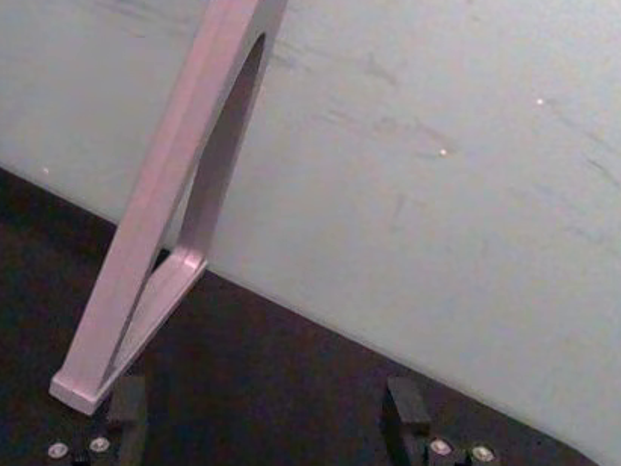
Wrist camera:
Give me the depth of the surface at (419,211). 0.410 m from the camera.
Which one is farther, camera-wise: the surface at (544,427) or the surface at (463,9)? The surface at (544,427).
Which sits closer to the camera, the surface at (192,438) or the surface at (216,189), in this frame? Closer: the surface at (192,438)
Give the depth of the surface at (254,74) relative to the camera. Maybe 0.304 m.
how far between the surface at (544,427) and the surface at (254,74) My estimate is 0.333 m.
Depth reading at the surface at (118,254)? Somewhere near 0.270 m.
